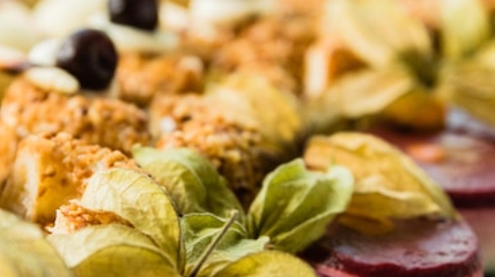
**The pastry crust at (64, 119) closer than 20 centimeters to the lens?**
no

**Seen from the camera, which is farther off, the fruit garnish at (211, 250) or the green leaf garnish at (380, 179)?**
My answer is the green leaf garnish.

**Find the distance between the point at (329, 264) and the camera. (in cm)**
36.2 centimeters.

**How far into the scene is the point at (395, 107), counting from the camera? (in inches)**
About 17.5 inches from the camera.

